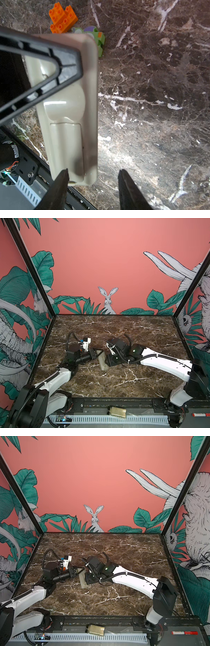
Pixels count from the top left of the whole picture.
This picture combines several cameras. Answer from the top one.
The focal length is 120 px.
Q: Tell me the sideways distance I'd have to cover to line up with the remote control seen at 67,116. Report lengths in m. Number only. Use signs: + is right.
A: -0.017
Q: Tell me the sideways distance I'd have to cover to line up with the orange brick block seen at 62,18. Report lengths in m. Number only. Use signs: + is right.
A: -0.059
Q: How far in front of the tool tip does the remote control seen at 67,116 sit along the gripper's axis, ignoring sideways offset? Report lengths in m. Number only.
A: 0.014
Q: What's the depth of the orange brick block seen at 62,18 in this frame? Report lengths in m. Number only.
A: 0.249
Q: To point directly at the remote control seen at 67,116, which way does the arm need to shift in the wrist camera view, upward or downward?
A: up
